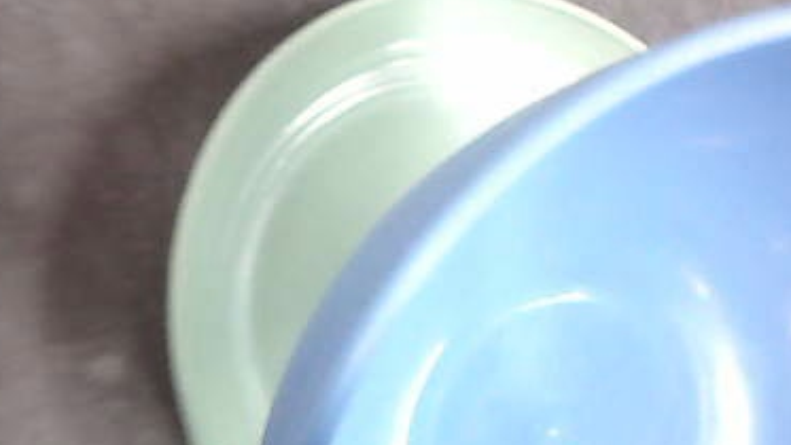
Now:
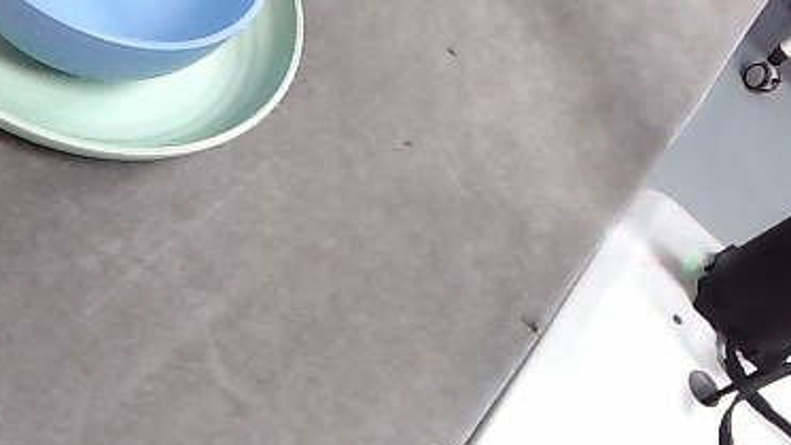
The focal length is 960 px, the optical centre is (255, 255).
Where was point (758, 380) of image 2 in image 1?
out of view
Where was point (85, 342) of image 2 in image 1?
out of view
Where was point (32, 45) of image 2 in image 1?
out of view
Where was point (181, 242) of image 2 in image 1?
out of view
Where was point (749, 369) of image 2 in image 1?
out of view
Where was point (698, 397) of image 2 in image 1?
out of view
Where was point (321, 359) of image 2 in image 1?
out of view
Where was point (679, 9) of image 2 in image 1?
out of view
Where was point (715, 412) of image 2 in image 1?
out of view
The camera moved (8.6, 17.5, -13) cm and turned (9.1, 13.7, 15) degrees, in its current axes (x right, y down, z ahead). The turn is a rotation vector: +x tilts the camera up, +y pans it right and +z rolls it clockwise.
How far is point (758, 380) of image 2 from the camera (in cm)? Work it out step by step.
In image 1: out of view, so can't triangulate
Depth by eye ~ 49.0 cm
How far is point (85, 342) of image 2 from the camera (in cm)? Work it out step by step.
In image 1: out of view, so can't triangulate
Depth by eye ~ 35.0 cm
